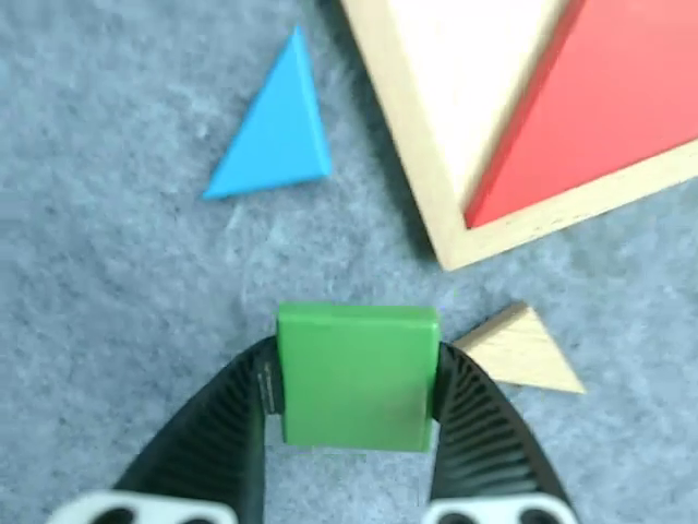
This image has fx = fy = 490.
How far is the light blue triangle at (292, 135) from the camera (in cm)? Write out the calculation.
Physical span ≈ 2.2 cm
Opposite edges: (249, 111), (330, 156)
Span in the image = sqrt((330 - 249)^2 + (156 - 111)^2) = 93 px
Depth = focal length * physical span / span in the image = 490 * 2.2 / 93 = 11.6 cm
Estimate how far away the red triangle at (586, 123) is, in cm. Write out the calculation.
Physical span ≈ 3.5 cm
Opposite edges: (553, 39), (606, 172)
Span in the image = sqrt((606 - 553)^2 + (172 - 39)^2) = 143 px
Depth = focal length * physical span / span in the image = 490 * 3.5 / 143 = 12.0 cm
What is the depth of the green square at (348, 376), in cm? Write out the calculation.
Physical span ≈ 3.5 cm
Opposite edges: (283, 374), (433, 380)
Span in the image = sqrt((433 - 283)^2 + (380 - 374)^2) = 150 px
Depth = focal length * physical span / span in the image = 490 * 3.5 / 150 = 11.4 cm
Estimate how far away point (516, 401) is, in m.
0.16
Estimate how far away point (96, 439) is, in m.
0.16
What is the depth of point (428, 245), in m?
0.14
